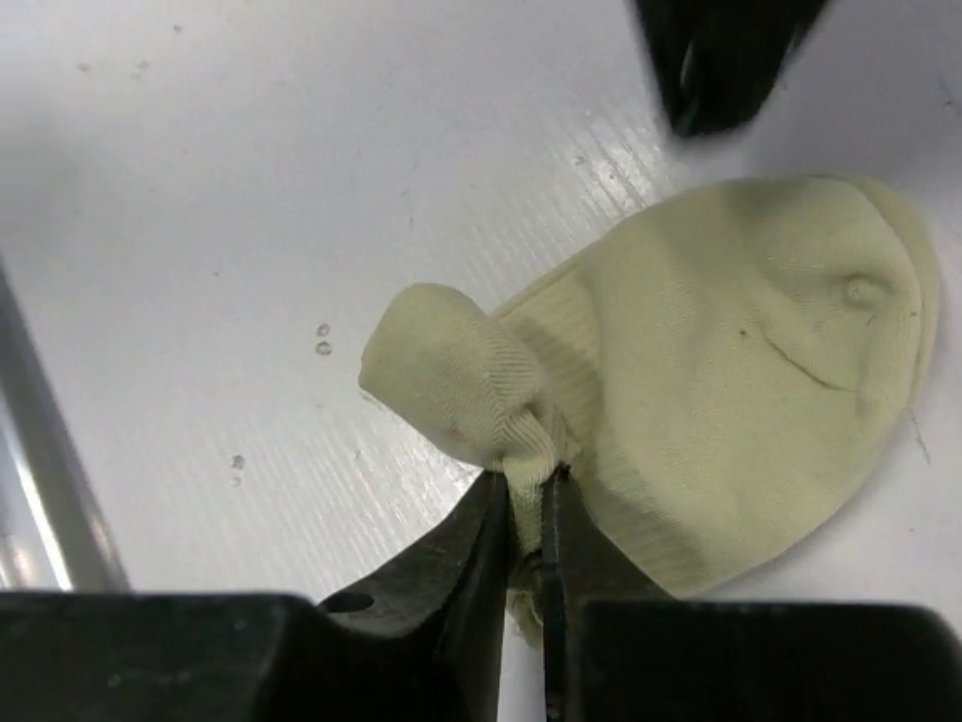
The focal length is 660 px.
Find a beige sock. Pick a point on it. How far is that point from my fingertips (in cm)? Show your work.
Where the fingertips would meet: at (528, 483), depth ≈ 14.9 cm
Beige sock: at (724, 361), depth ≈ 13.9 cm
Ahead = object depth - fingertip depth = 13.9 - 14.9 = -1.0 cm
Right of the fingertips ≈ 4.2 cm
Down from the fingertips ≈ -2.7 cm
Distance = √(ahead² + right² + down²) = √((-1.0)² + 4.2² + (-2.7)²) = 5.1 cm
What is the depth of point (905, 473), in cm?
13.8
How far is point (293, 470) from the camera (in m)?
0.174
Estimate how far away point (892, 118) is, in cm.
14.8
